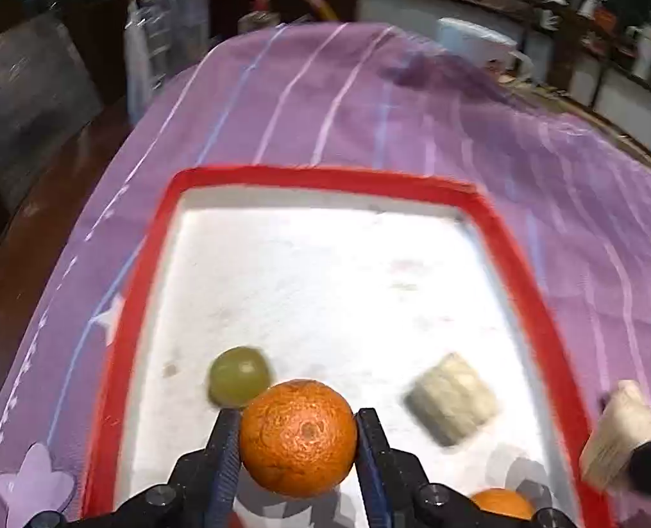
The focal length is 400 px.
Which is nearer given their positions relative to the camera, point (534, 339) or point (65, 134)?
point (534, 339)

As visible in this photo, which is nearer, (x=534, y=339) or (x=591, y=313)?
(x=534, y=339)

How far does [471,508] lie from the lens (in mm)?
66

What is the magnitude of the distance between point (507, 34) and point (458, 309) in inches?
60.51

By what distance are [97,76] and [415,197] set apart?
69.7cm

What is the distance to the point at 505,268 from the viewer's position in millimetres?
220

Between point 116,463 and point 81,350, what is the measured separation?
75 mm

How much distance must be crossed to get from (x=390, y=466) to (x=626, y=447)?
0.309ft

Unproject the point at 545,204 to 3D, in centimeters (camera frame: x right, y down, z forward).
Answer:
(19.5, -5.9, 31.0)

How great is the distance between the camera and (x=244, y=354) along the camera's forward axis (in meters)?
0.15

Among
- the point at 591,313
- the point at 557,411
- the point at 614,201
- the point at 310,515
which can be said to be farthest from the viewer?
the point at 614,201

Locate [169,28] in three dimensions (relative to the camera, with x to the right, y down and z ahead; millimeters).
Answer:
(-183, -299, 398)

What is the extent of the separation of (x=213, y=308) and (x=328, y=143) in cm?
16.1

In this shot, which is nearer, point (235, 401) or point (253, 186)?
point (235, 401)

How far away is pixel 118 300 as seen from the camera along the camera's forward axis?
0.19 meters

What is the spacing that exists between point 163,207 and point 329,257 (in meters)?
0.10

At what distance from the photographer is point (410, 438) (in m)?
0.16

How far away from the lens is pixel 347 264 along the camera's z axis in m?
0.23

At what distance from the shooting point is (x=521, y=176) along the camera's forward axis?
1.103 feet

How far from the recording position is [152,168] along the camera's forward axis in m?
0.26

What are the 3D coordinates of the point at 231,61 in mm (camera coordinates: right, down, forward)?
(-80, -185, 315)

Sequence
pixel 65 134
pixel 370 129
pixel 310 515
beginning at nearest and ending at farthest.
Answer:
pixel 310 515, pixel 370 129, pixel 65 134

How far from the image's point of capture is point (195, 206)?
0.24 m
